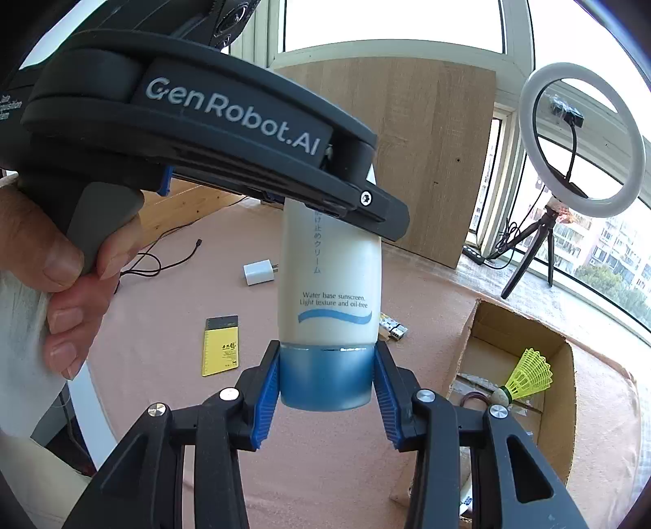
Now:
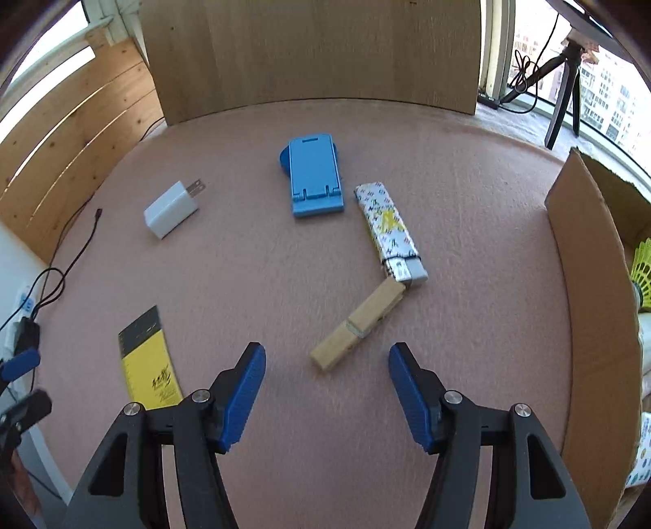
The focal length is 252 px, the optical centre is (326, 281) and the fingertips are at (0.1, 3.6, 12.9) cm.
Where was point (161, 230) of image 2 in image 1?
[251, 281]
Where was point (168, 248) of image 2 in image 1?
[252, 291]
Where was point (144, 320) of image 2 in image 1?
[227, 319]
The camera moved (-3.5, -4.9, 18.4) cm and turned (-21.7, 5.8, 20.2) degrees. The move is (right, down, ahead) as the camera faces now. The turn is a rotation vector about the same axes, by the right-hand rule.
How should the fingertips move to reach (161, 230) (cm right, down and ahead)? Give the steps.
Same point in image 1: (251, 281)
Lens distortion: too large to triangulate
Estimated depth ≈ 18.5 cm
Right of the camera ≈ -14.6 cm
Down from the camera ≈ -4.5 cm
Offset = (right, down, depth) - fingertips = (-14.6, -4.5, 18.5) - (0.1, 3.6, 12.9) = (-14.7, -8.1, 5.6) cm
If I closed now, would that point be between the fingertips? no
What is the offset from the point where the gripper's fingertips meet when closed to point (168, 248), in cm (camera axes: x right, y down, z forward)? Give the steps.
Same point in image 1: (252, 291)
Lens distortion: too large to triangulate
Estimated depth ≈ 18.6 cm
Right of the camera ≈ -13.7 cm
Down from the camera ≈ -2.9 cm
Offset = (right, down, depth) - fingertips = (-13.7, -2.9, 18.6) - (0.1, 3.6, 12.9) = (-13.8, -6.5, 5.7) cm
If I closed now, would that point be between the fingertips? no
